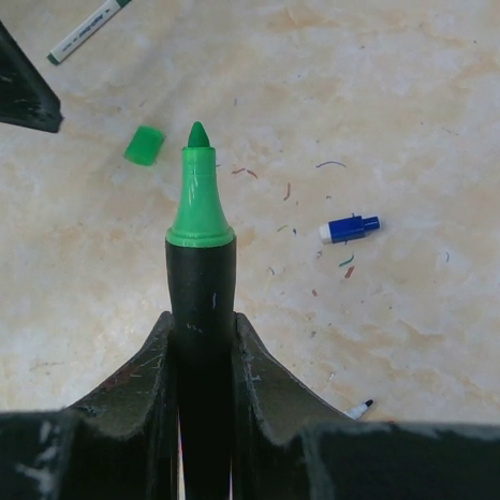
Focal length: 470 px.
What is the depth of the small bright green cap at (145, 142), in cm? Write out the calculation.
True size: about 3.5 cm
Endpoints: (136, 163), (153, 128)
Size in the image = sqrt((153 - 136)^2 + (163 - 128)^2) = 39 px
Distance from the camera = focal length * true size / size in the image = 470 * 3.5 / 39 = 42.2 cm
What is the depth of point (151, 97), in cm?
42.8
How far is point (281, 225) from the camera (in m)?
0.346
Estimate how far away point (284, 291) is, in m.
0.329
